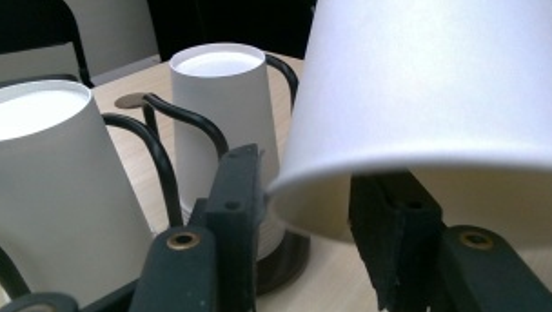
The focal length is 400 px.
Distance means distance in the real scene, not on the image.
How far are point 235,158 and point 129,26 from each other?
1.846m

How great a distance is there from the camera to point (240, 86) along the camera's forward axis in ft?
0.677

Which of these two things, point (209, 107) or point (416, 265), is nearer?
point (416, 265)

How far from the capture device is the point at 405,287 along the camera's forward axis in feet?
0.264

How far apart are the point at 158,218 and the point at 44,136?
0.192 m

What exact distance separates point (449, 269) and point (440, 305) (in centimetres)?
1.1

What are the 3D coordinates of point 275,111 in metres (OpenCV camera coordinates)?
(-0.001, -0.054, 0.479)

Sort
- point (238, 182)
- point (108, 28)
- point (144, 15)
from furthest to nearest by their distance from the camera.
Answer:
point (144, 15), point (108, 28), point (238, 182)

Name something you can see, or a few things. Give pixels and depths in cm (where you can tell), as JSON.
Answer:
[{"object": "wire stands", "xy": [155, 144]}, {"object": "standing cups", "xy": [40, 180], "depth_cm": 14.5}]

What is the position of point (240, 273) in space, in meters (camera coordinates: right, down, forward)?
(-0.007, 0.023, 0.078)

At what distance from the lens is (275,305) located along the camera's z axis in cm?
25.2

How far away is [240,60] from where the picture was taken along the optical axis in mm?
220

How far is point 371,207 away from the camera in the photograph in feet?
0.291

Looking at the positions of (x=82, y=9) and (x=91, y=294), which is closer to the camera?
(x=91, y=294)

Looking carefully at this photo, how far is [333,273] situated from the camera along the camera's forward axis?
0.273 meters

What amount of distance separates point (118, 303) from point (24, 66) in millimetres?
1682

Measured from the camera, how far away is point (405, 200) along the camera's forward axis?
7.8 cm

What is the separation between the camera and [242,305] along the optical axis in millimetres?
80
